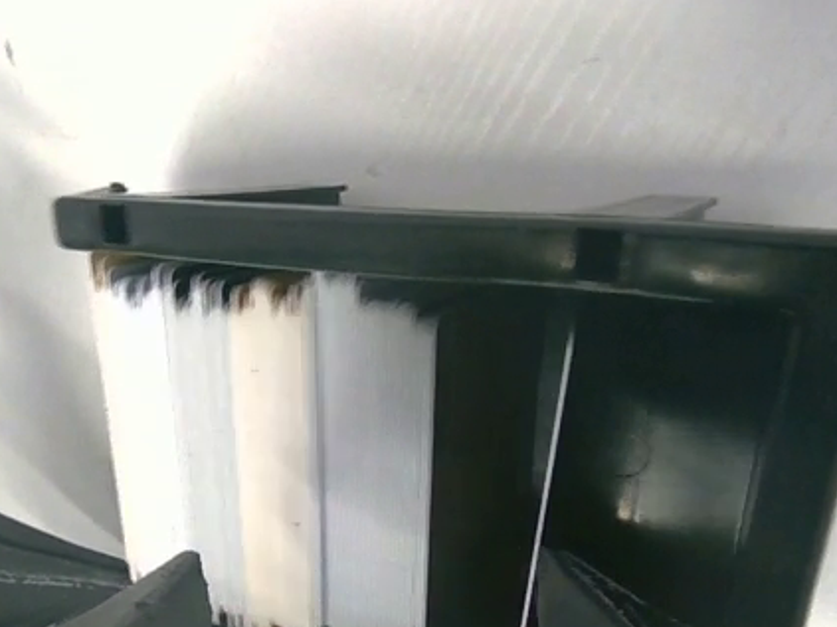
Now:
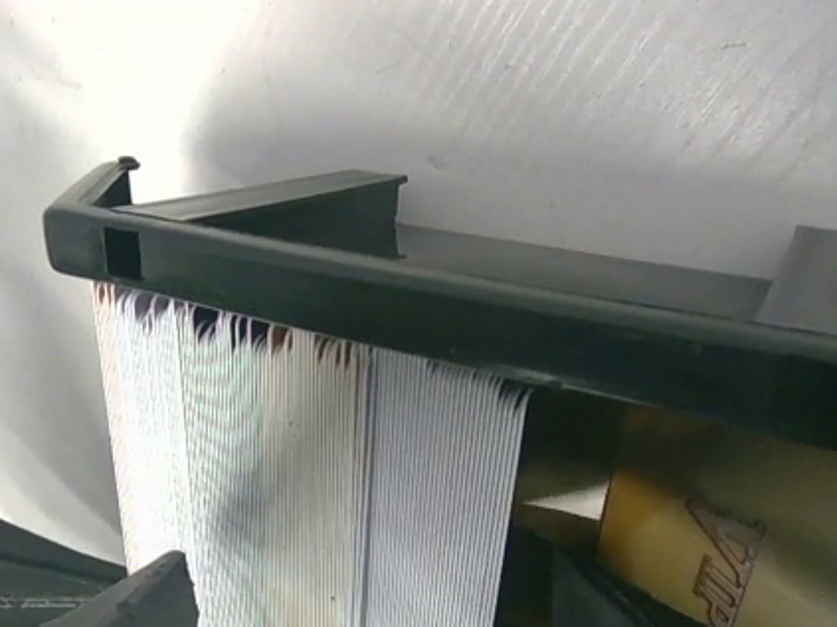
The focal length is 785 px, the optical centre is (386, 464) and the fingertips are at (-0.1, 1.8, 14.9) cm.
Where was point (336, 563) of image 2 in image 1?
[297, 492]
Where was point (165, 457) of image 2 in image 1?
[153, 419]
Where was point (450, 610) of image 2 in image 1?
[393, 525]
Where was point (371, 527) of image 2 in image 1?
[324, 454]
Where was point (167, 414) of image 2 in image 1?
[155, 378]
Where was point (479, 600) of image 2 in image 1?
[416, 513]
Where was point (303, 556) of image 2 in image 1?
[270, 490]
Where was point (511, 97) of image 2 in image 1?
[427, 114]
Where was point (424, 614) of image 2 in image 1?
[373, 531]
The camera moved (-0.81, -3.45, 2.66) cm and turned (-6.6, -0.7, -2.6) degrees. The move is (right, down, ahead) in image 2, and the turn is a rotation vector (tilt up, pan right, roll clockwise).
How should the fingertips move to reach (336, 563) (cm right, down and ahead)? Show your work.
Same point in image 1: (297, 492)
Lens distortion: small
Without the rotation = (297, 492) rotated by (6.6, 0.7, 2.6) degrees = (307, 398)
Shift in y = 398 - 563 = -165 px
Pixels from centre = 398 - 464 = -66 px
Depth = (focal length * move down - pixels from centre * move ahead) / shift = (785 * (-3.45) - (-66) * 2.66) / (-165) = (-2708.25 - (-175.56)) / (-165) = -2532.69 / (-165) = 15.3 cm
Right of the camera = (x - centre x) * depth / focal length = (336 - 386) * 15.3 / 785 = -1.0 cm
Down from the camera = (y - centre y) * depth / focal length = (563 - 464) * 15.3 / 785 = 1.9 cm
From the fingertips = (right, down, depth) - fingertips = (-1.0, 1.9, 15.3) - (-0.1, 1.8, 14.9) = (-0.9, 0.1, 0.4) cm
Between the fingers? yes
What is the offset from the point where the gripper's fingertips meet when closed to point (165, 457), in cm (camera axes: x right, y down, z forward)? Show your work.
Same point in image 1: (153, 419)
Lens distortion: small
Without the rotation = (153, 419) rotated by (6.6, 0.7, 2.6) degrees = (165, 317)
Shift in y = 317 - 457 = -140 px
Pixels from centre = 317 - 464 = -147 px
Depth = (focal length * move down - pixels from centre * move ahead) / shift = (785 * (-3.45) - (-147) * 2.66) / (-140) = (-2708.25 - (-391.02)) / (-140) = -2317.23 / (-140) = 16.6 cm
Right of the camera = (x - centre x) * depth / focal length = (165 - 386) * 16.6 / 785 = -4.7 cm
Down from the camera = (y - centre y) * depth / focal length = (457 - 464) * 16.6 / 785 = -0.1 cm
From the fingertips = (right, down, depth) - fingertips = (-4.7, -0.1, 16.6) - (-0.1, 1.8, 14.9) = (-4.6, -1.9, 1.7) cm
Between the fingers? no
